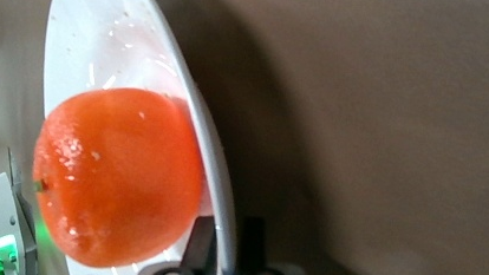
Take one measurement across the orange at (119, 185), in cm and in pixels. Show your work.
Real size ≈ 6.3 cm
Edge pixels: (103, 90), (133, 261)
Apparent size = sqrt((133 - 103)^2 + (261 - 90)^2) = 174 px
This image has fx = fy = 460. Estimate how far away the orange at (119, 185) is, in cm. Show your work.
Distance = focal length * real size / apparent size = 460 * 6.3 / 174 = 16.7 cm
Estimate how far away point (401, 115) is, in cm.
11.3
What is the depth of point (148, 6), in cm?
14.7
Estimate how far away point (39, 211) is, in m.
0.553
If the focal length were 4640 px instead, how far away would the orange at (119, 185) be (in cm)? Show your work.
Distance = focal length * real size / apparent size = 4640 * 6.3 / 174 = 168.0 cm
